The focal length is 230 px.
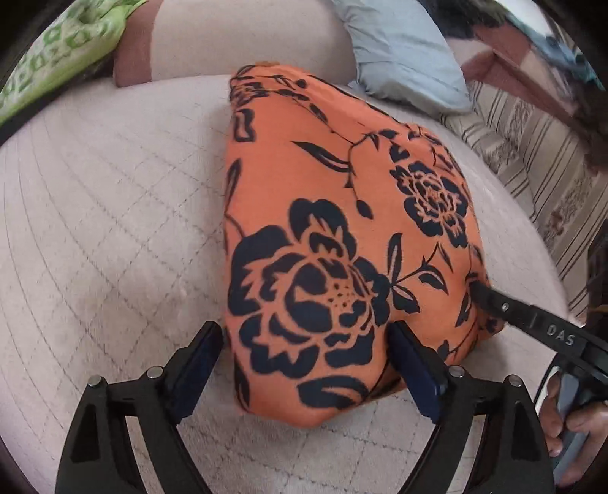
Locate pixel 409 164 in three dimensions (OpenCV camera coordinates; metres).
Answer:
(0.079, -0.072, 0.150)

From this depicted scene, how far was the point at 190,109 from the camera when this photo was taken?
8.45 inches

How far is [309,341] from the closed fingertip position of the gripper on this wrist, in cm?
5.2

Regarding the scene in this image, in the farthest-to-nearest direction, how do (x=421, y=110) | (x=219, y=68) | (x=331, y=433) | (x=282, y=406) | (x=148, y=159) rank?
(x=421, y=110), (x=219, y=68), (x=148, y=159), (x=331, y=433), (x=282, y=406)

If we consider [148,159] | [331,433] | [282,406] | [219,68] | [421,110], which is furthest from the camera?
[421,110]

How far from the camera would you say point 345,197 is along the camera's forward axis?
0.370ft

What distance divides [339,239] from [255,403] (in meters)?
0.077

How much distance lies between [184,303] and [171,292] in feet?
0.036

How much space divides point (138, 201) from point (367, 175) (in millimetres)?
163

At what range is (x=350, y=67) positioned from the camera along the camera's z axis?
38.1 centimetres

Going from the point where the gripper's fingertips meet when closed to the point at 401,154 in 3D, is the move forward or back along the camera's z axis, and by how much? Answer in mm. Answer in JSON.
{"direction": "forward", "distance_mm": 22}

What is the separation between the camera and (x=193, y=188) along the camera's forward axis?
159 millimetres

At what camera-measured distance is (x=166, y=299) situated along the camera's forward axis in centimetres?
11.7

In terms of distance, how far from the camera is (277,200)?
0.094m

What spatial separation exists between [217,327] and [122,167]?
0.173m

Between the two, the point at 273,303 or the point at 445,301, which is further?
the point at 445,301

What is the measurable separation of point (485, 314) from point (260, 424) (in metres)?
0.168

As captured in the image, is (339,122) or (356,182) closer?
(356,182)

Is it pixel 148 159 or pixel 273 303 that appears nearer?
pixel 273 303

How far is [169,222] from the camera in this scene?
0.140 metres

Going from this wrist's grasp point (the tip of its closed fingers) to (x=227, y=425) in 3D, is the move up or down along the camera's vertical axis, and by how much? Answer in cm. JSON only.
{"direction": "down", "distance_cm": 4.8}

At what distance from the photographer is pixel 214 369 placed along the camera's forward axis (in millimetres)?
106

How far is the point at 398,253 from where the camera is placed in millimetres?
116

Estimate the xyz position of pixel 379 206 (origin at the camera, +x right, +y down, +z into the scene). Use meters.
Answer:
(0.042, -0.030, 0.122)

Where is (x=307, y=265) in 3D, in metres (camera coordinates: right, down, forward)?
(0.002, 0.001, 0.089)

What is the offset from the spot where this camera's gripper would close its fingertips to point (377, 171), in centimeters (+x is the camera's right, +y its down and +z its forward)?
(4.7, -9.1, 0.3)
